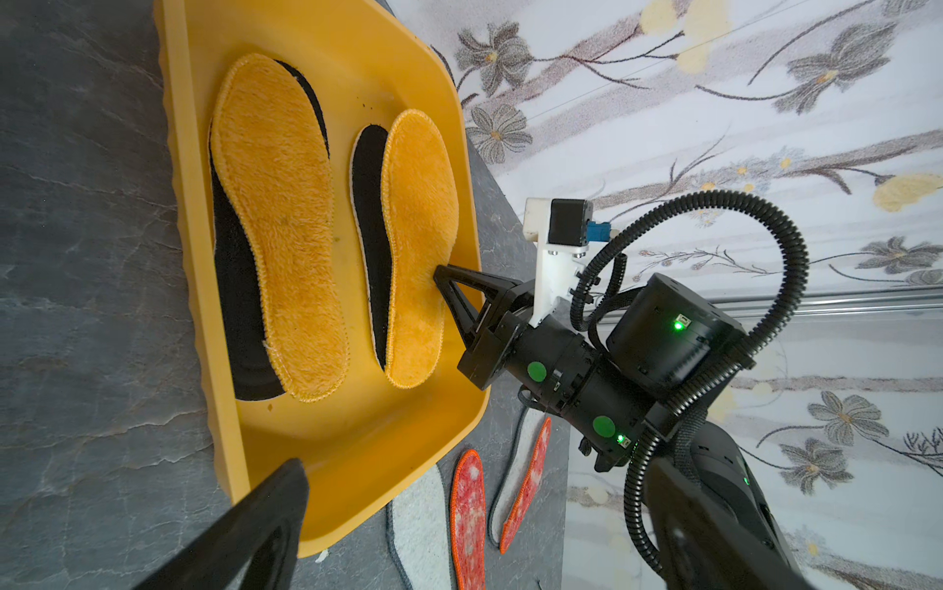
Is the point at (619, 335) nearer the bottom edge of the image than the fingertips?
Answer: no
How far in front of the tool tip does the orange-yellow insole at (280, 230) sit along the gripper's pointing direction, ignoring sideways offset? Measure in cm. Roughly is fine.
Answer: about 15 centimeters
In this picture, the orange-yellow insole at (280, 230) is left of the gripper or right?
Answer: left
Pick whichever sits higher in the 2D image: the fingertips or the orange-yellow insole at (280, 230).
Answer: the orange-yellow insole at (280, 230)
